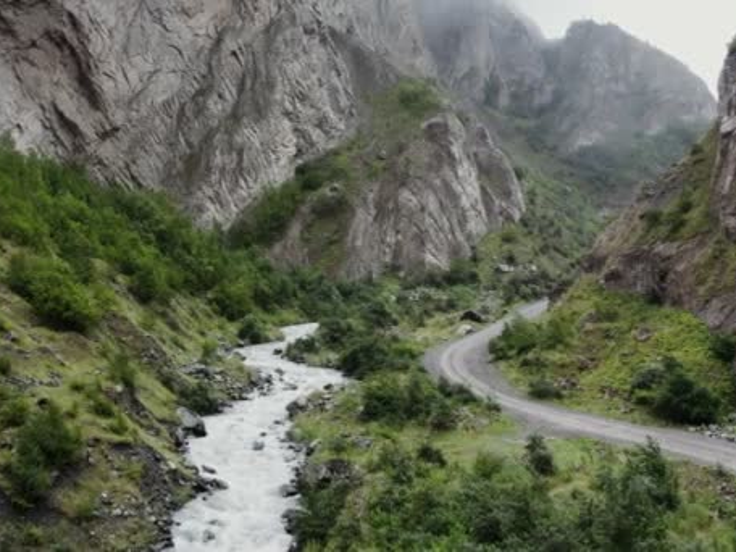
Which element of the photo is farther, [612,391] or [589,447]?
[612,391]

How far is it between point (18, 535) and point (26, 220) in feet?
93.2

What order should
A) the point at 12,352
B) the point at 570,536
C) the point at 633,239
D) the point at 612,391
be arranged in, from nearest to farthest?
the point at 570,536
the point at 12,352
the point at 612,391
the point at 633,239

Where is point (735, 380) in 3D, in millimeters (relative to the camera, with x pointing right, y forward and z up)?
(18711, 37439, -5311)

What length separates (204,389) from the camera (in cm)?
4084

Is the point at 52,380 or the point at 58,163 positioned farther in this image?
the point at 58,163

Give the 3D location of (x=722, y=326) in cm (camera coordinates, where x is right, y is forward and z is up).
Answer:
(1995, 4135, -287)

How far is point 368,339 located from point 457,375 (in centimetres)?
832

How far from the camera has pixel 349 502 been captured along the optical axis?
2733cm

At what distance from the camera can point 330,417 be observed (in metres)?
38.7

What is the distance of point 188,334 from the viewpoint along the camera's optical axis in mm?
52481

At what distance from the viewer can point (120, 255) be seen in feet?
178

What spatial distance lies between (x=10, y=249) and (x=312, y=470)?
23.4 metres

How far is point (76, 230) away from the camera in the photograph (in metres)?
51.8

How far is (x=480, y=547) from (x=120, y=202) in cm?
6038

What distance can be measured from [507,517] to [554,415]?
16995mm

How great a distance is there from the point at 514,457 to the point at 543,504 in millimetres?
6112

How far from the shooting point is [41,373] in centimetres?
3048

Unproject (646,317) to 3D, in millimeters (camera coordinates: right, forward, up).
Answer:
(18116, 47644, -2682)

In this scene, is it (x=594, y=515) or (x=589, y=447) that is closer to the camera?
(x=594, y=515)

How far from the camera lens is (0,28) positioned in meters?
74.5

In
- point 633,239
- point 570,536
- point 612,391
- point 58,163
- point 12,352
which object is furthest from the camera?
point 58,163

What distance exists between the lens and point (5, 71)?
242ft
